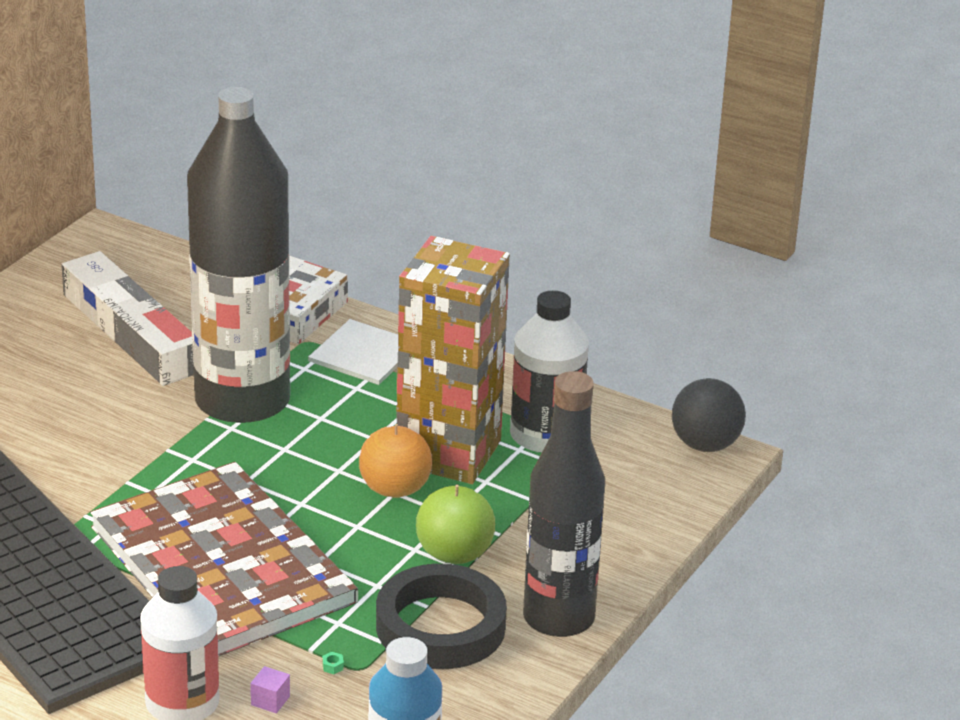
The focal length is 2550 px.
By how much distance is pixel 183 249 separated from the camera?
2.568 m

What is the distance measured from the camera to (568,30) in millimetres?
4941

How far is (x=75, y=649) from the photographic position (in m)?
2.023

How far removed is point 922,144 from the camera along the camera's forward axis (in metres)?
4.604

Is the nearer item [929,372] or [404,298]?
[404,298]

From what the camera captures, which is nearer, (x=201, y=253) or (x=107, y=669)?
(x=107, y=669)

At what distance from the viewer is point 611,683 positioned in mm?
3345

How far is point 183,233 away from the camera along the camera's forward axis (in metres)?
4.258

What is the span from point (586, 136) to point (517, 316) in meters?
0.620

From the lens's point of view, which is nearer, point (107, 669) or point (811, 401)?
point (107, 669)

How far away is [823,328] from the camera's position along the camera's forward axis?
4.080 m

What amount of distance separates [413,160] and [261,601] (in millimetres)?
2477

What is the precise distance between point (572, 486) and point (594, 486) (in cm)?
2.0

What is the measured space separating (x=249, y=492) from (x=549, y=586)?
0.985 feet

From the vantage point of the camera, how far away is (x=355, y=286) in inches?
162.92

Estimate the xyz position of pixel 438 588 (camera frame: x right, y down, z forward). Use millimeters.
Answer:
(-34, 189, 2110)

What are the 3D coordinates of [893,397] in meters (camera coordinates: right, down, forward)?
(0.635, 0.058, 3.923)
